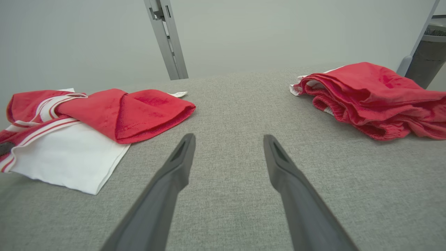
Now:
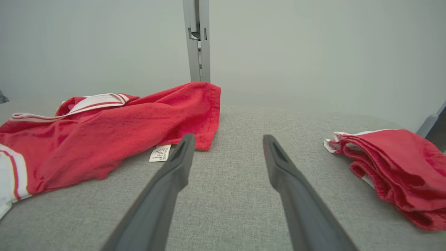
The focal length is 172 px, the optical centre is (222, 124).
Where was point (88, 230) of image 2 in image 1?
[73, 196]
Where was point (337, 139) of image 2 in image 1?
[300, 82]
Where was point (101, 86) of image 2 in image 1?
[76, 86]
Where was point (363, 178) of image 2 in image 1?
[325, 110]
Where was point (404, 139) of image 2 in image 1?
[361, 69]
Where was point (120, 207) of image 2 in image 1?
[100, 173]
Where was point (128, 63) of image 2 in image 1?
[98, 57]
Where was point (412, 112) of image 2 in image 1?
[385, 57]
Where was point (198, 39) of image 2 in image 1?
[162, 18]
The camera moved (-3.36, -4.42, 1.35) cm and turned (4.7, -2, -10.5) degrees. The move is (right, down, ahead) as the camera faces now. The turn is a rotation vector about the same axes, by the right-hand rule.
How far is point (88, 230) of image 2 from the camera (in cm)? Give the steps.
In image 1: (73, 196)
Lens distortion: too large to triangulate
Depth by eye: about 16.7 cm
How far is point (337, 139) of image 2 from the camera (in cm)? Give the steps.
In image 1: (300, 82)
Lens distortion: small
With the camera's turn undone = (300, 82) rotated by (-4.7, 2, 10.5) degrees = (311, 111)
Disparity in y = 111 - 139 = -28 px
Pixels from centre = 111 - 124 = -13 px
Depth = (focal length * move down - pixels from centre * move ahead) / disparity = (172 * (-4.42) - (-13) * 1.35) / (-28) = (-760.24 - (-17.55)) / (-28) = -742.69 / (-28) = 26.5 cm
